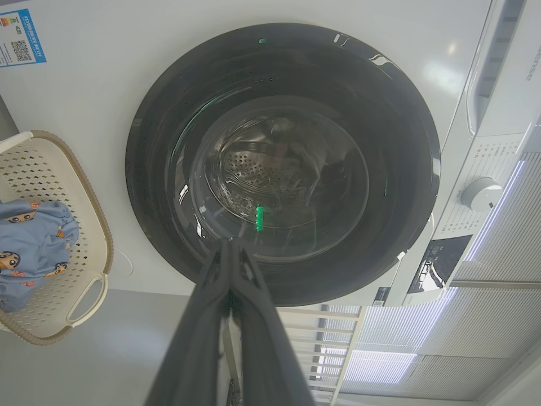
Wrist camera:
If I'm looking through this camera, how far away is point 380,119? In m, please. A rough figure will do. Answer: 0.38
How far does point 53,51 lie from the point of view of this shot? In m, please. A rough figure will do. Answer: 0.34
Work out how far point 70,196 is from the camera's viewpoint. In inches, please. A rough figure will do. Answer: 18
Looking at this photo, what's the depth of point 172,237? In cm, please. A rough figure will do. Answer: 48
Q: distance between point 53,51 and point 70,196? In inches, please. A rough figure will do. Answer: 9
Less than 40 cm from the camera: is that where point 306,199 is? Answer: no
